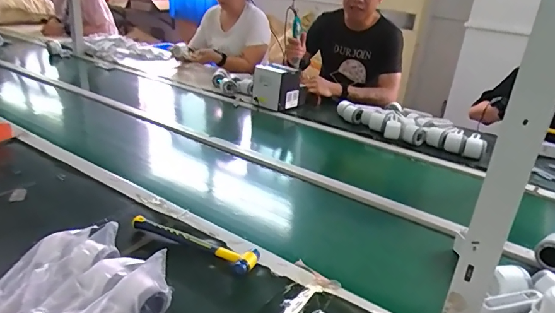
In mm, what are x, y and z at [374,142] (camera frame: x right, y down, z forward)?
(310, -43, 1303)

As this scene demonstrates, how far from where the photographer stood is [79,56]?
2.021 m

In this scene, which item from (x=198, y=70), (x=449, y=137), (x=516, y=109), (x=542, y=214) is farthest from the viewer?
(x=198, y=70)

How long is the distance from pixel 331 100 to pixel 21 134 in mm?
1046

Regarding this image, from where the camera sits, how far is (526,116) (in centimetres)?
41.1

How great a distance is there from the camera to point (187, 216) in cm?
81.8

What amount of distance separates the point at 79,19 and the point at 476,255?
206.1 centimetres

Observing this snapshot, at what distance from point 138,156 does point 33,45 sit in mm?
1494

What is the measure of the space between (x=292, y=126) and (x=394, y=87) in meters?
0.448

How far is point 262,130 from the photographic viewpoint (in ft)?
4.988

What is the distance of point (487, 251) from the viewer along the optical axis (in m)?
0.478

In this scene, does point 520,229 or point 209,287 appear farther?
point 520,229

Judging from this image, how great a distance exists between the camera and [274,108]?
1.467 metres

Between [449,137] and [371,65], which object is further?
[371,65]

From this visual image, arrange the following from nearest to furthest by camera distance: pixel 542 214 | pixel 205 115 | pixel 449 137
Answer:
pixel 542 214, pixel 449 137, pixel 205 115

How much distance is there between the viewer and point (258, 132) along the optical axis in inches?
59.99

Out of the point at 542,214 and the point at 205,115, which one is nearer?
the point at 542,214

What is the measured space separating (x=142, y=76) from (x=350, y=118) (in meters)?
1.045

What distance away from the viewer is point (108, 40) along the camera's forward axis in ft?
7.080

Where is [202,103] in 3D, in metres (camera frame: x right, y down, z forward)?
(-0.397, -0.280, 2.158)

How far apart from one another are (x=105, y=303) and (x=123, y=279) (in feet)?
0.128

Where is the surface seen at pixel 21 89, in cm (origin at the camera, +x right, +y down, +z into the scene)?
(-131.1, -34.1, 210.1)

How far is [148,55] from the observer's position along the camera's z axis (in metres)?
2.099
